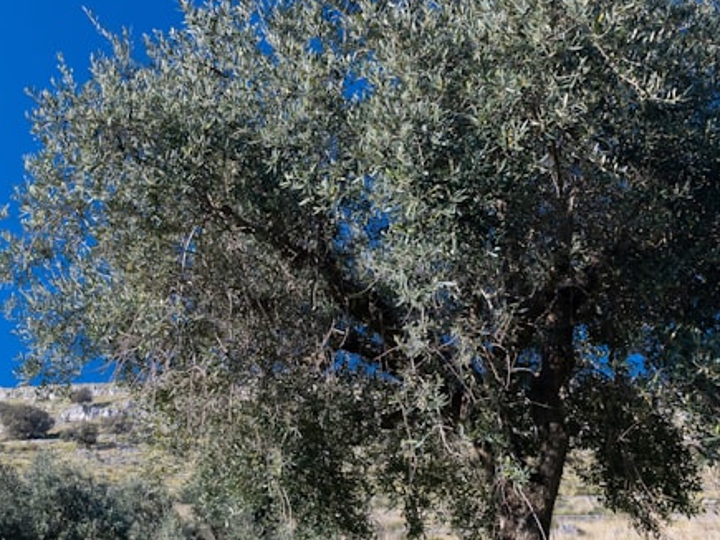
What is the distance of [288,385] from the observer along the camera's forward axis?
736cm

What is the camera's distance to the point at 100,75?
7.03 meters

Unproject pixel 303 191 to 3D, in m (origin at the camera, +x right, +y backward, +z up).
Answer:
(-0.48, -6.63, 0.64)

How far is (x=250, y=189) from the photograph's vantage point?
21.8 feet

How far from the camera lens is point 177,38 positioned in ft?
25.3

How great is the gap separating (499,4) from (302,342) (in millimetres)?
3193

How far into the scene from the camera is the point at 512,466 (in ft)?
20.3

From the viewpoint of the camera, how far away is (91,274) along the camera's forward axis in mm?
7142

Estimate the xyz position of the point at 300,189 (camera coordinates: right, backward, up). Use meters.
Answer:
(-0.50, -6.55, 0.64)

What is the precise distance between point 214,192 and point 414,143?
1.80 m

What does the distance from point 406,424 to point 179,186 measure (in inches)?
102

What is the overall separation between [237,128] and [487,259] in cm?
232

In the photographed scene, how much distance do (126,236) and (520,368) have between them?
3.39m

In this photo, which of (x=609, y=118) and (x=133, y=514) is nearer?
(x=609, y=118)

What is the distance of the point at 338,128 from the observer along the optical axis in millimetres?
6521

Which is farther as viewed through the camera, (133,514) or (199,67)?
(133,514)

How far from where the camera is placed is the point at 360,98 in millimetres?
6537

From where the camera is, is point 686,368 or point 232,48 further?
point 232,48

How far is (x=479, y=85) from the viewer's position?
6.11 meters

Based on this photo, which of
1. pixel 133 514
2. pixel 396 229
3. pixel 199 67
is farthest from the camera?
pixel 133 514

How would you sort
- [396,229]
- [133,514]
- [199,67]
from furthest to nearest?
[133,514] > [199,67] > [396,229]

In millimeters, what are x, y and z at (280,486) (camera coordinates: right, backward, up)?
(-717, -7136, -1883)

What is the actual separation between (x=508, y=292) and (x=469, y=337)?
0.60 metres
